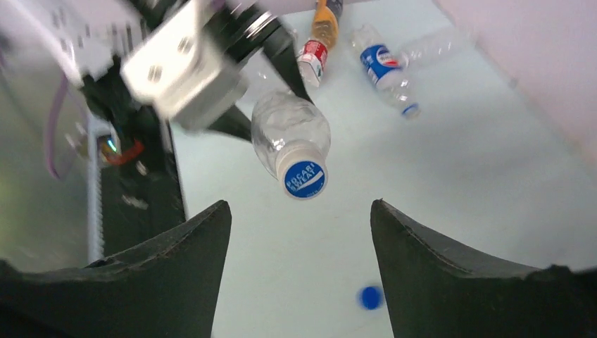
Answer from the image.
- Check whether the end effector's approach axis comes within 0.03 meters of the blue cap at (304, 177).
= Yes
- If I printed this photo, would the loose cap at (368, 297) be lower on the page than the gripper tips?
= Yes
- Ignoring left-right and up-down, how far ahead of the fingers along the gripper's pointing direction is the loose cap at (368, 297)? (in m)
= 0.046
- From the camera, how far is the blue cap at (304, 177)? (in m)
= 0.179
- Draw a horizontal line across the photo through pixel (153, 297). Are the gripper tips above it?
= Yes
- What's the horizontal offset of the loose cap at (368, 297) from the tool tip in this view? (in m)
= right: 0.093
